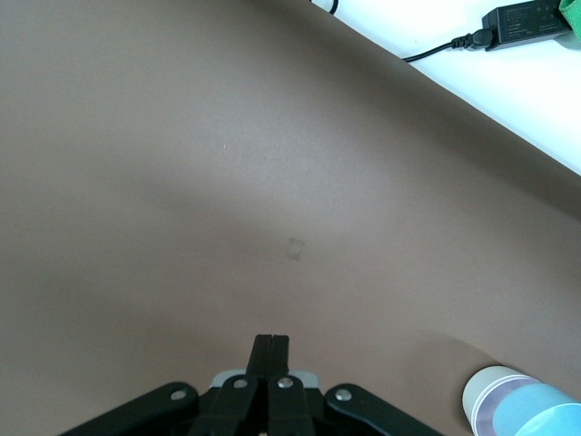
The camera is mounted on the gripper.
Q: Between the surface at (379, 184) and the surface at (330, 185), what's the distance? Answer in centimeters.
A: 6.6 centimeters
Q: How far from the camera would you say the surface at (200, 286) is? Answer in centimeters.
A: 46.9 centimeters
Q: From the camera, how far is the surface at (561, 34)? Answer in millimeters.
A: 454 millimeters
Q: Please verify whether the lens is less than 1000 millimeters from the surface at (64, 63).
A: yes
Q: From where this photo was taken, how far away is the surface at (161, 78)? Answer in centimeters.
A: 43.1 centimeters
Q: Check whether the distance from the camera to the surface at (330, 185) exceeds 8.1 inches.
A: yes
